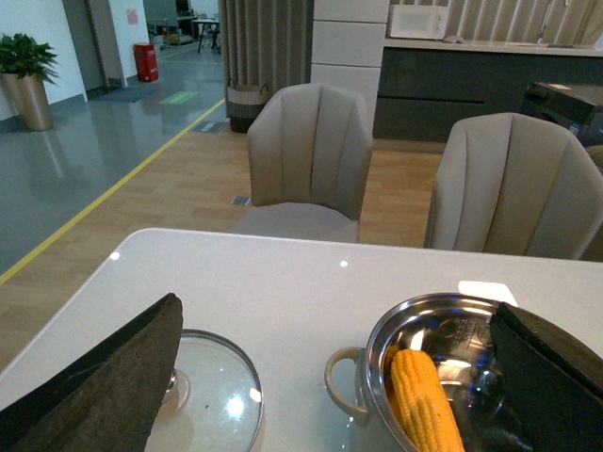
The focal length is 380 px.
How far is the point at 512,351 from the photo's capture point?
0.298 ft

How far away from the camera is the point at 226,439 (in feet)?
1.380

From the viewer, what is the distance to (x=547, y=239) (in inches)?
44.54

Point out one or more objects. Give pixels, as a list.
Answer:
- pot (348, 381)

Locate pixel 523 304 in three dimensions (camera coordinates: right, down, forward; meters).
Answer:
(0.388, 0.127, 0.650)

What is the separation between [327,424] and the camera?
444 mm

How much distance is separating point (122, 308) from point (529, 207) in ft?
3.722

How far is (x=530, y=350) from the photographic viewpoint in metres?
0.084

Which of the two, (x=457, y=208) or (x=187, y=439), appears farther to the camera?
(x=457, y=208)

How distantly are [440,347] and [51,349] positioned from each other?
1.736 feet

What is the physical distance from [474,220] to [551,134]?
0.320 meters

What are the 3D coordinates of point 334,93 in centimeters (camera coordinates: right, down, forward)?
(12.1, -50.5, 137.4)

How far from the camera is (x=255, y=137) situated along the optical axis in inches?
55.52

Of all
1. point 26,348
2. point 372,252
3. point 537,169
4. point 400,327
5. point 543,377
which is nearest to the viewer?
point 543,377

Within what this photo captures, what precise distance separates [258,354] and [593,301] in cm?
59.5

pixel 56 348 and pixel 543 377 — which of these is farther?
pixel 56 348

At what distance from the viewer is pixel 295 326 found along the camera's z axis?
58.7 centimetres

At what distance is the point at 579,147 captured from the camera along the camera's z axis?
40.79 inches
